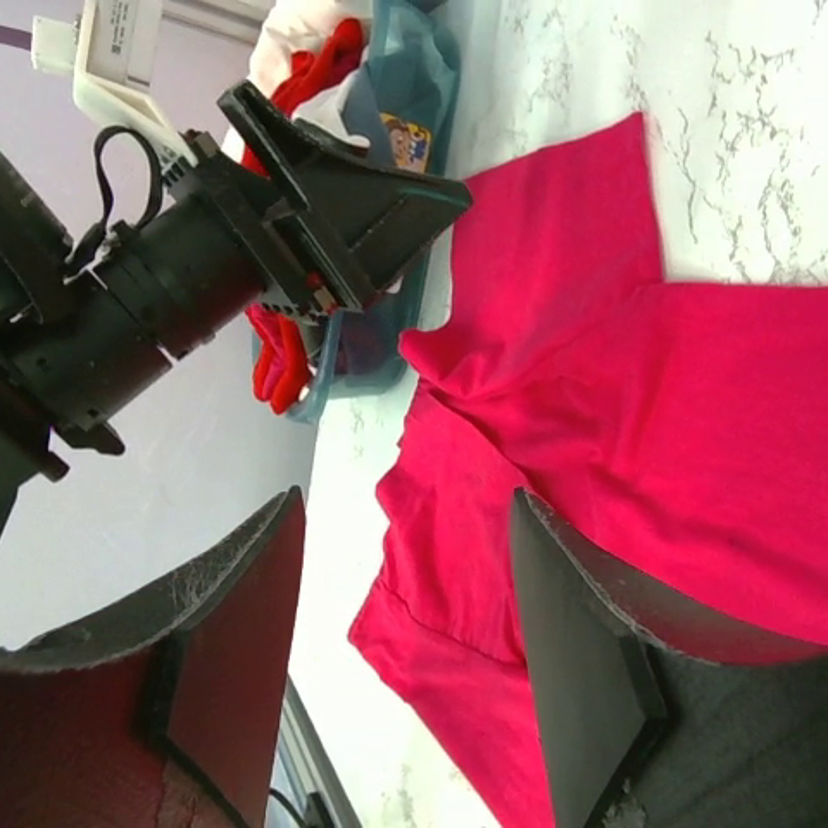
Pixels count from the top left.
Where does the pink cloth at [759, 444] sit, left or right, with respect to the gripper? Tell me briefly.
My answer: right.
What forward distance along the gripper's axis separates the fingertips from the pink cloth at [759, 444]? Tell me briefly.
Approx. 8.6 cm.
